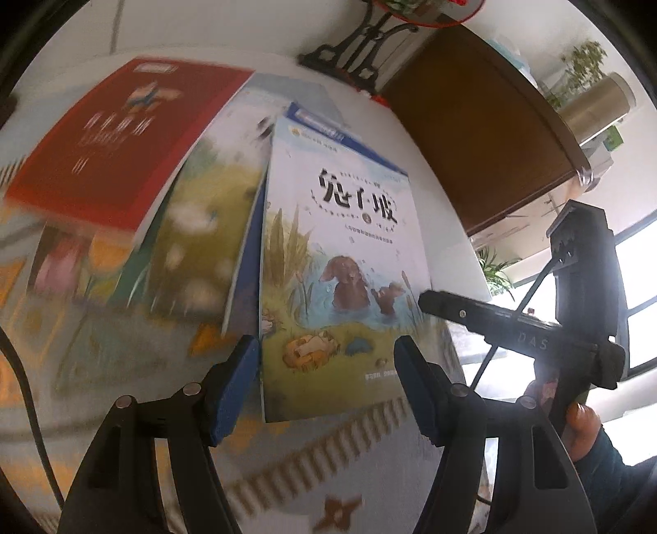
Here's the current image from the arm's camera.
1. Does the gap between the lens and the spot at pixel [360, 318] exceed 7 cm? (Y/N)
Y
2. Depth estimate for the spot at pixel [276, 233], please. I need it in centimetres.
Approximately 15.2 cm.
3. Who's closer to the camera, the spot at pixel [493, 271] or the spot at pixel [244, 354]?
The nearer one is the spot at pixel [244, 354].
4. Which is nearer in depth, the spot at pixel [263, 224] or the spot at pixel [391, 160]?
The spot at pixel [263, 224] is nearer.
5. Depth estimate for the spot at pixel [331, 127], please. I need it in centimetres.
The spot at pixel [331, 127] sits about 23.3 cm away.
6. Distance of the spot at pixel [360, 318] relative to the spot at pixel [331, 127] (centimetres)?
~19.5 cm
